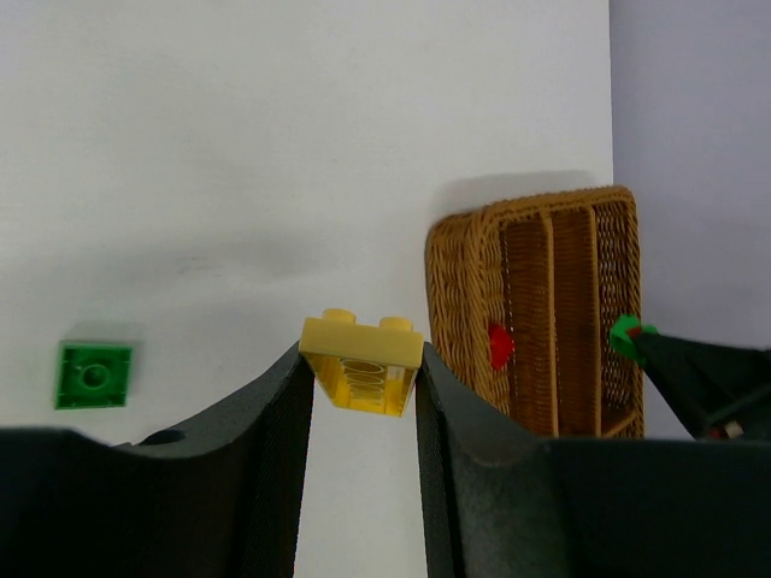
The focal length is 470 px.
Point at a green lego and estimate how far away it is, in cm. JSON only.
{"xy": [94, 370], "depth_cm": 23.5}
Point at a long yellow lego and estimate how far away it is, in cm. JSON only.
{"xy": [365, 366], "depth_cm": 12.9}
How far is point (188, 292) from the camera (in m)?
0.282
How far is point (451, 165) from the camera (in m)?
0.422
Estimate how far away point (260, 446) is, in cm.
8.2
